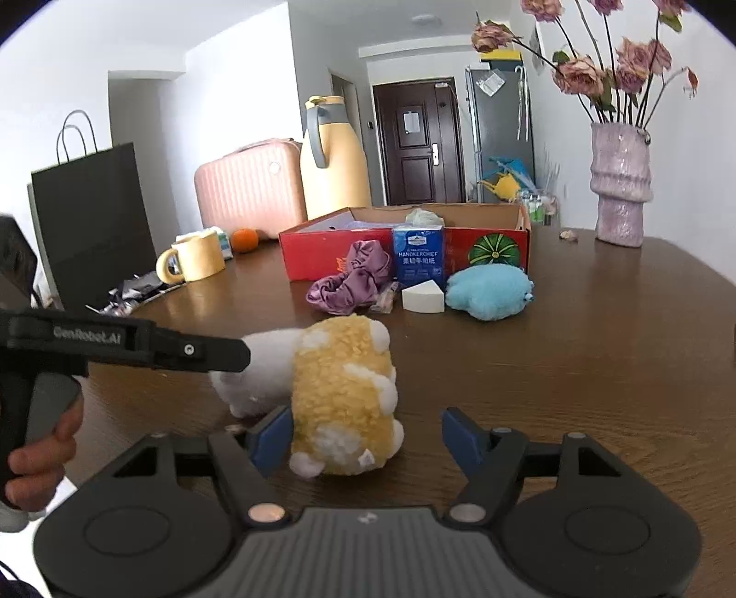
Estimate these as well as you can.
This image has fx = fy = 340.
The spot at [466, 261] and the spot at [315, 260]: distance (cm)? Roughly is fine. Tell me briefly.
Taking depth into account, the spot at [466, 261] and the spot at [315, 260] are 20 cm apart.

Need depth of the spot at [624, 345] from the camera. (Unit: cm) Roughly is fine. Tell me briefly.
The distance between the lens and the spot at [624, 345] is 24 cm.

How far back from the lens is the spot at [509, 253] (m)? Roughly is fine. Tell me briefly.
The estimated depth of the spot at [509, 253] from the camera is 0.35 m.

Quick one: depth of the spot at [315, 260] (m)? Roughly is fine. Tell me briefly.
From where the picture was taken, the spot at [315, 260] is about 0.45 m away.

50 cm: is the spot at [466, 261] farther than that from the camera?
Nope.

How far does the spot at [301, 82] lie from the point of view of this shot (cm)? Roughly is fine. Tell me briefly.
The distance between the lens and the spot at [301, 82] is 244 cm.

